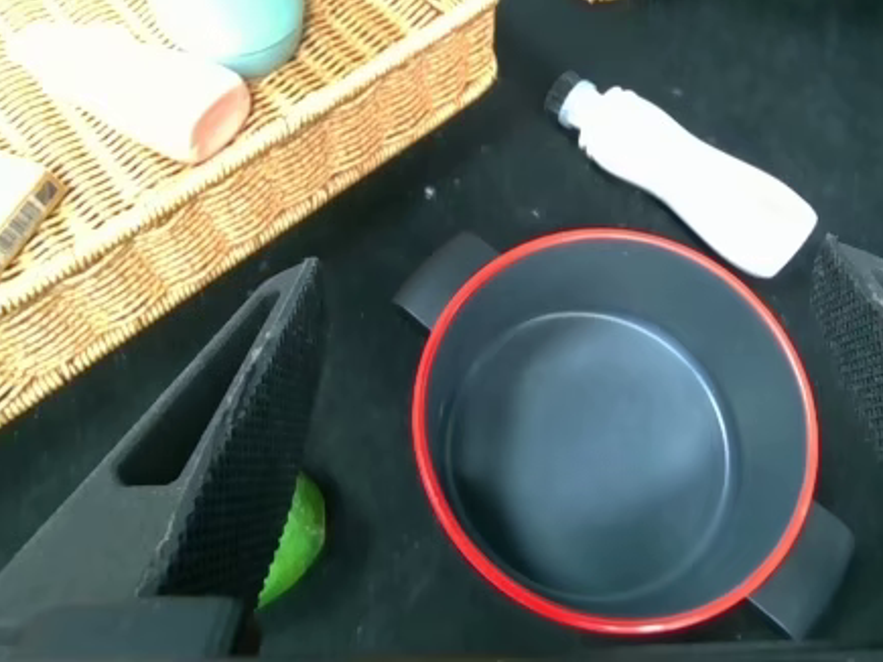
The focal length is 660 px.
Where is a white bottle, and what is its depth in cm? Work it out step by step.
Location: (693, 171)
Endpoints: (559, 79), (796, 251)
Size in pixels = sqrt((796 - 559)**2 + (251 - 79)**2) = 293 px
Real size ~ 15.0 cm
Depth = focal length * real size / size in pixels = 660 * 15.0 / 293 = 33.8 cm
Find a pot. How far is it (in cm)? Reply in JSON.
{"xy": [616, 429], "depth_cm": 30.0}
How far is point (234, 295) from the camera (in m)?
0.316
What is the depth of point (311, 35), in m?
0.379
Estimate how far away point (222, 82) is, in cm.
32.3
